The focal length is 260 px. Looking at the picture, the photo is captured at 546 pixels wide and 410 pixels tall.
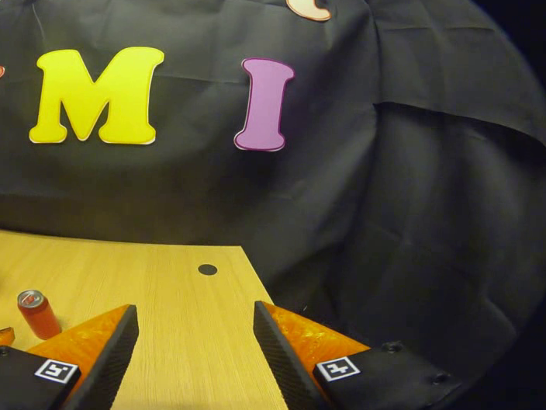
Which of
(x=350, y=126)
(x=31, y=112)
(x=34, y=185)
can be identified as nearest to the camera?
(x=31, y=112)

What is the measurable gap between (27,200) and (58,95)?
367mm

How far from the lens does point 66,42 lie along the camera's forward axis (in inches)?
13.58

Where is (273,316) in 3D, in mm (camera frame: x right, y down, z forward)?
(4, 71, 130)

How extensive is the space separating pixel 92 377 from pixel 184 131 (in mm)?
633

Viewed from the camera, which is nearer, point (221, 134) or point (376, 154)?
point (221, 134)

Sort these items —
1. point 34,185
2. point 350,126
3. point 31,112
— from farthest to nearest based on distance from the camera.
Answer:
point 350,126 > point 34,185 > point 31,112

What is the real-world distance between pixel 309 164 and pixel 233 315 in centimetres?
54.5

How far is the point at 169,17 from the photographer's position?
0.46m

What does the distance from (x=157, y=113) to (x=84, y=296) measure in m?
0.54

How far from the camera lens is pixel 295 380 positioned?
7.7 cm

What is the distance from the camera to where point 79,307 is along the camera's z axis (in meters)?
0.37

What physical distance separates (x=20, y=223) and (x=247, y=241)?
76.6 cm

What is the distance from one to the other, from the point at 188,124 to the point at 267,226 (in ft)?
1.46

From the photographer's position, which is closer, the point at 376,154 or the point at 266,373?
the point at 266,373

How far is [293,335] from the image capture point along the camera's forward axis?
10.9 cm

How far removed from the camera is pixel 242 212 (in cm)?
77.2

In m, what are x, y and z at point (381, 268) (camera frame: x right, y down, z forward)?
(0.365, 0.221, 0.735)

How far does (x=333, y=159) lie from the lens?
0.81m

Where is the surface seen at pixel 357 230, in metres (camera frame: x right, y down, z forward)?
(0.307, 0.097, 0.849)

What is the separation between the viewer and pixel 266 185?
2.505 feet

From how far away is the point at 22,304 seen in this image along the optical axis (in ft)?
0.67

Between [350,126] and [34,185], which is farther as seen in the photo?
[350,126]
